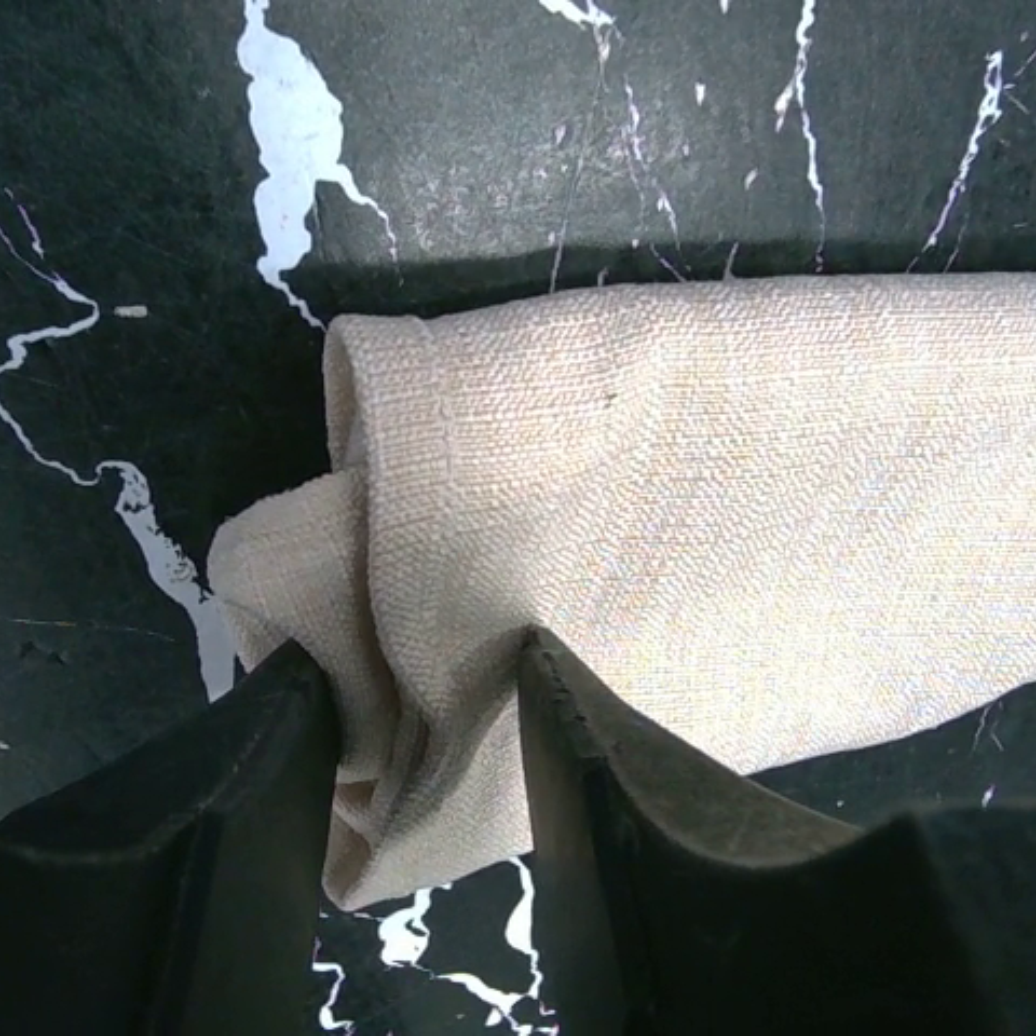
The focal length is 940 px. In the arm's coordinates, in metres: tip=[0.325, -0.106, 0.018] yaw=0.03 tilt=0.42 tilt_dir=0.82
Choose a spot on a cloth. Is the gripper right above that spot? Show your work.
Cloth: pixel (855, 497)
Going straight down, the gripper lands at: (425, 637)
Gap right in the picture ≈ 0.062 m
Gap up in the picture ≈ 0.025 m
Picture right, in the arm's axes = (cos(yaw), sin(yaw)) = (cos(0.03), sin(0.03)) = (1.000, 0.030)
Picture up, in the arm's axes = (-sin(yaw), cos(yaw)) = (-0.030, 1.000)
Move = gap right * picture right + gap up * picture up = 0.062 * (1.000, 0.030) + 0.025 * (-0.030, 1.000) = (0.061, 0.027) m
Target = tip + move = (0.325, -0.106) + (0.061, 0.027) = (0.386, -0.079) m
Length of the move = sqrt(0.061^2 + 0.027^2) = 0.067 m
Lined up (within 0.02 m)? 0.067 >= 0.02, so no
